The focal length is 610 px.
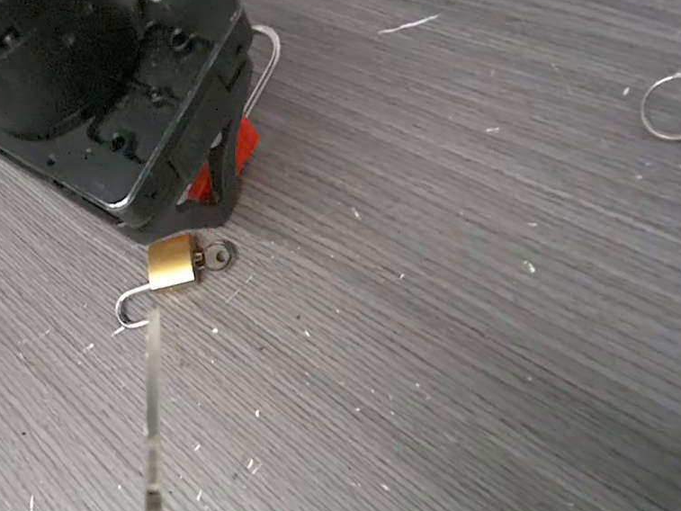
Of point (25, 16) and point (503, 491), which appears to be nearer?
point (25, 16)

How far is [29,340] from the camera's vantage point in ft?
0.829

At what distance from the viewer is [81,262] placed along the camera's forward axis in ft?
0.867

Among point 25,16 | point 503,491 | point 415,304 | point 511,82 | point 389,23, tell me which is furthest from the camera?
point 389,23

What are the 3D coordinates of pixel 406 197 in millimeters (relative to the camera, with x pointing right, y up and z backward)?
(22, 21, -253)

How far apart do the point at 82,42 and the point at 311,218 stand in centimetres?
12.7

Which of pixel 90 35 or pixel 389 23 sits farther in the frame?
pixel 389 23

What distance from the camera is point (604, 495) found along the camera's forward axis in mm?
207

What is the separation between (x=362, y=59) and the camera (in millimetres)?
282

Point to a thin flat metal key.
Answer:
(153,444)

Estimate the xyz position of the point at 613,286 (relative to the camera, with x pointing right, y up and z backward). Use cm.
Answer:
(8.2, -1.0, -23.0)

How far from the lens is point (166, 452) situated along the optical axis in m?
0.225

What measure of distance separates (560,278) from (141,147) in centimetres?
14.7

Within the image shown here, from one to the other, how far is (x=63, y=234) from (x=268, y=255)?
105 millimetres

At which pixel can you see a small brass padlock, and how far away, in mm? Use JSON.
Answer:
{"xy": [174, 263], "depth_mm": 247}

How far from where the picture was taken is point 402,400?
223mm

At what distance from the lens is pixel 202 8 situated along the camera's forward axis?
0.167 meters

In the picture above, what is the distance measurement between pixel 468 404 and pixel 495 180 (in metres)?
0.079

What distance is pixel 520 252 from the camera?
0.782ft
